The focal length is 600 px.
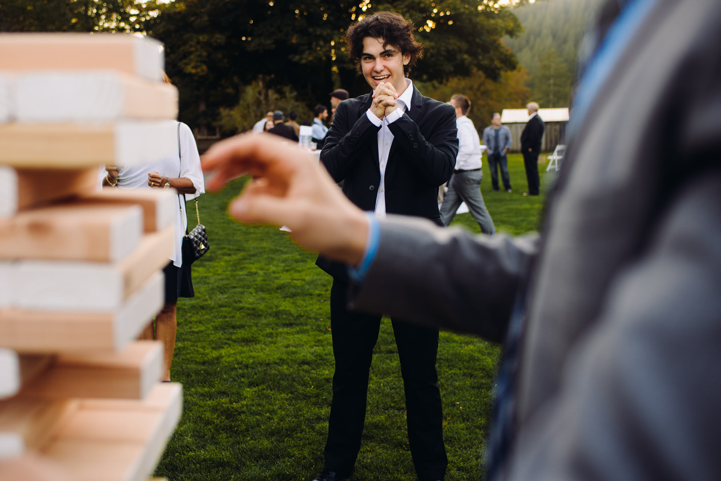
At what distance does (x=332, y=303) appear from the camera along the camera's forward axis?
2920 millimetres

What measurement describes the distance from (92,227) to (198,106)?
39311 millimetres

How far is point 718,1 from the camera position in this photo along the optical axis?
533 mm

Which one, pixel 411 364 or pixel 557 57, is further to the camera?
pixel 557 57

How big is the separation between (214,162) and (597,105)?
24.9 inches

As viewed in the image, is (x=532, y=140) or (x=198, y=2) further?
(x=198, y=2)

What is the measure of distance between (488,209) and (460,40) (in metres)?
13.8

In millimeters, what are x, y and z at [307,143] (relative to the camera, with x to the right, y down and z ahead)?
(-1000, -1844, 11328)

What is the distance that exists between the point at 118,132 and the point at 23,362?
38cm

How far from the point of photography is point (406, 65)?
336cm

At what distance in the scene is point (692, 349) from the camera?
0.49m

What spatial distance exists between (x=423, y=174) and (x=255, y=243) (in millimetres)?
7124

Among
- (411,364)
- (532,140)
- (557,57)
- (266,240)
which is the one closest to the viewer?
(411,364)

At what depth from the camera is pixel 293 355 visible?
4.84 metres

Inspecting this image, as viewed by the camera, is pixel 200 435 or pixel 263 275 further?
pixel 263 275

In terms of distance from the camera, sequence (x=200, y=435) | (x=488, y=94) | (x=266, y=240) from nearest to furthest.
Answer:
(x=200, y=435)
(x=266, y=240)
(x=488, y=94)

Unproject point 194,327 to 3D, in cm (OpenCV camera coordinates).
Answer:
(-154, 81, 553)

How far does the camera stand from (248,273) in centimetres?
758

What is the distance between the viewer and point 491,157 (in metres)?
16.4

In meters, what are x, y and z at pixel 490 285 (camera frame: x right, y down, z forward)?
(0.23, 0.08, 1.05)

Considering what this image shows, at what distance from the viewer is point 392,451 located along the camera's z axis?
3480mm

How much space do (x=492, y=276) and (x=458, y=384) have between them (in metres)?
3.47

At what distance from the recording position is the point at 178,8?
22.7 metres
